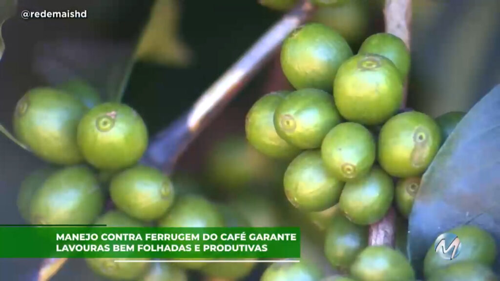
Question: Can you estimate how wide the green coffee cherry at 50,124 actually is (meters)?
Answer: That'd be about 0.014 meters.

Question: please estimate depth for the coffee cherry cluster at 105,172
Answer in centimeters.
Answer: Approximately 15.4 centimeters.

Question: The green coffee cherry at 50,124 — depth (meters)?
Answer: Looks like 0.152 meters.

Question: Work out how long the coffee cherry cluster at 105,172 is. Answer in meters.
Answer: 0.046 meters, roughly.

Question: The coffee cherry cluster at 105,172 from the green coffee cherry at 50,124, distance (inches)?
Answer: It's about 0.5 inches.

